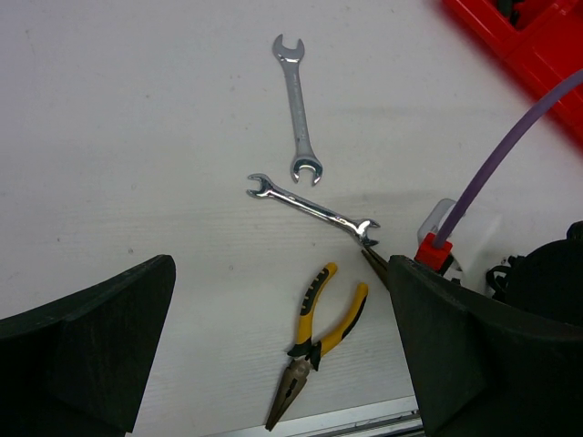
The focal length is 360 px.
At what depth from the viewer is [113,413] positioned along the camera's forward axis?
101 millimetres

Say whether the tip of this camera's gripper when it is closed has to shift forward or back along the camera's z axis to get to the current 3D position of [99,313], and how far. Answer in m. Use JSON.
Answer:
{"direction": "back", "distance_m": 0.055}

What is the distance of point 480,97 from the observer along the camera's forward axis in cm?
43.7

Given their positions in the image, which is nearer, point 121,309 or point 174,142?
point 121,309

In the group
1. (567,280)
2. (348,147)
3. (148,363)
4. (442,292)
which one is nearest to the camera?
(442,292)

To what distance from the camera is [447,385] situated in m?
0.09

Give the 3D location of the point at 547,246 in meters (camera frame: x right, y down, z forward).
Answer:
(0.132, 0.012, 0.184)

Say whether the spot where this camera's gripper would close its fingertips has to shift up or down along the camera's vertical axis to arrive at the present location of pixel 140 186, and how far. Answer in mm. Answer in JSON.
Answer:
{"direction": "up", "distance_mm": 51}

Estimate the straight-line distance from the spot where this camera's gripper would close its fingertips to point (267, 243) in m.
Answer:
0.20

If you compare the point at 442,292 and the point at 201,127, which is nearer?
the point at 442,292

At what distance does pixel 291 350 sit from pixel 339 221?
0.441 ft

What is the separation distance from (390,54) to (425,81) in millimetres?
54

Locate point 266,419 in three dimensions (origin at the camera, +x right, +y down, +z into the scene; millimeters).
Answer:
(-25, 177, 320)

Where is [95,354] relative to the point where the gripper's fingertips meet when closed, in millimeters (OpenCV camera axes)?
(-46, 18, -57)

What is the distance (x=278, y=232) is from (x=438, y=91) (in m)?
0.26

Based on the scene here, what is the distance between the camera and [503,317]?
79 mm

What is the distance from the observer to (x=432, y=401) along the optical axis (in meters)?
0.10

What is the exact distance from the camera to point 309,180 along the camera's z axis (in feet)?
1.21

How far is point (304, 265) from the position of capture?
0.35m

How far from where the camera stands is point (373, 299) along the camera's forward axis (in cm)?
36.2

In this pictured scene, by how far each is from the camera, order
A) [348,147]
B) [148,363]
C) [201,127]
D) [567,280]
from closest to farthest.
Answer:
[148,363], [567,280], [201,127], [348,147]

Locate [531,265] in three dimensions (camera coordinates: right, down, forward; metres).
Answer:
(0.126, 0.022, 0.187)

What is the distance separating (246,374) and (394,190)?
24.1 centimetres

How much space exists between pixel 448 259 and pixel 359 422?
194 millimetres

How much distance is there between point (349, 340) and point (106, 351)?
28.5 cm

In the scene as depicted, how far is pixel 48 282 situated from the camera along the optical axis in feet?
0.98

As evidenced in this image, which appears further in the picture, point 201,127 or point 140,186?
point 201,127
